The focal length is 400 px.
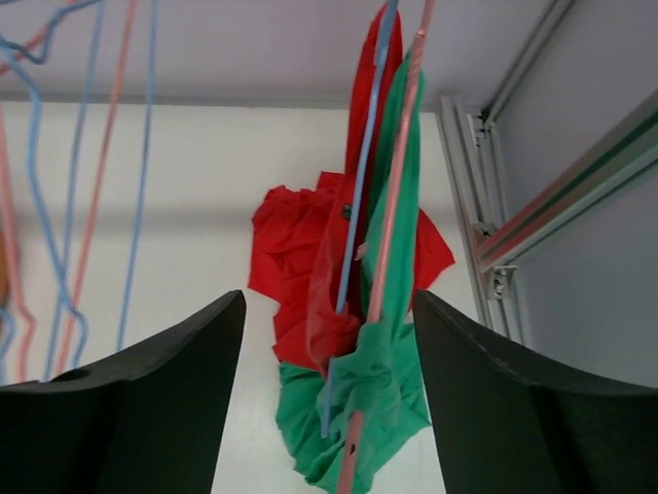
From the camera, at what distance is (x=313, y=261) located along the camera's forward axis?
1.907 feet

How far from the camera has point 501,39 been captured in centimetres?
62.1

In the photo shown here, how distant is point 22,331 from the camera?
575mm

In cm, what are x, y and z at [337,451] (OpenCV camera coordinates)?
(0.8, 20.0, 40.2)

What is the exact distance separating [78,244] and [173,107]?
288mm

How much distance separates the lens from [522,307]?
0.588 m

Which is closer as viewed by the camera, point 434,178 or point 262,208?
point 262,208

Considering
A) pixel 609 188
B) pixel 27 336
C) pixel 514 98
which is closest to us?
pixel 609 188

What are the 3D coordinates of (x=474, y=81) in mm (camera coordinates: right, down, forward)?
(254, -300, 702)

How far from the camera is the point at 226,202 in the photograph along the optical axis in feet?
2.156

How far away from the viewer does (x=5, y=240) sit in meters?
0.592

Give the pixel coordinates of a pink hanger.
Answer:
(388,224)

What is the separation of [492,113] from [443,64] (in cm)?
14.9

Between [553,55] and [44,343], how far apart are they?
2.769 feet

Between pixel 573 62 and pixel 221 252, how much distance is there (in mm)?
565

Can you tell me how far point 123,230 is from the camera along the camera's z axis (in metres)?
0.633

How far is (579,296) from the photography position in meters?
0.480

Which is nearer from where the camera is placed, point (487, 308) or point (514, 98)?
point (487, 308)

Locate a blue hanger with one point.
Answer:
(356,198)
